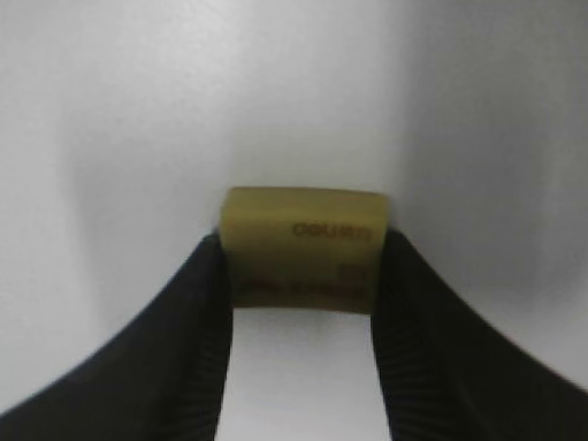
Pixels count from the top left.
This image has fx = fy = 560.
Distance of the yellow eraser at [303, 222] from the lens? A rough figure will do. Tell me briefly.
From the lens, the yellow eraser at [303, 222] is about 4 in away.

